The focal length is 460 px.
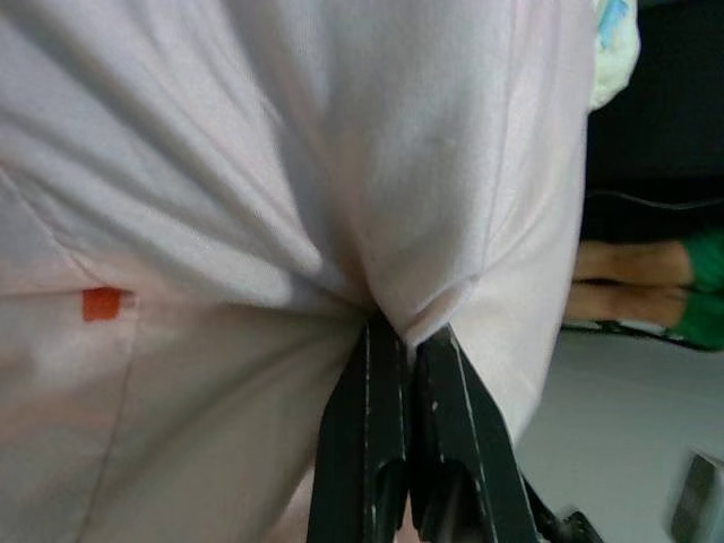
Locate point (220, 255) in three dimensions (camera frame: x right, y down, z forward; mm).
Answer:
(-27, -3, 84)

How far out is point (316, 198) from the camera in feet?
0.28

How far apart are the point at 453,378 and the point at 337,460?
0.02 metres

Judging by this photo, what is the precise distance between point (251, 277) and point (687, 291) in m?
1.07

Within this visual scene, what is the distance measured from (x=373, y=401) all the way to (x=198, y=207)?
0.143ft

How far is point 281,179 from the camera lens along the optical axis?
8.1cm

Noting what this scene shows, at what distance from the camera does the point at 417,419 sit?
0.07m

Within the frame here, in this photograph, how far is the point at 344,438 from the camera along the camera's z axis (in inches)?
2.76

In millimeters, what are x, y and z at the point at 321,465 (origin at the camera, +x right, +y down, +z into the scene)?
(-6, 29, 67)

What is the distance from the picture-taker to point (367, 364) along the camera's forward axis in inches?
3.04

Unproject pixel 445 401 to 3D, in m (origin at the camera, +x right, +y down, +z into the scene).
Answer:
(0.013, 0.021, 0.074)

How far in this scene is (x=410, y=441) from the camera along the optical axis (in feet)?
0.24

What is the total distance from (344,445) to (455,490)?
17mm

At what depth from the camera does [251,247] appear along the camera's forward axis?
0.280 feet

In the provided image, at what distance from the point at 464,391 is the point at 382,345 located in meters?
0.01

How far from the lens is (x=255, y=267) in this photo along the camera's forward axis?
0.288 ft

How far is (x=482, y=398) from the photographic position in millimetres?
75
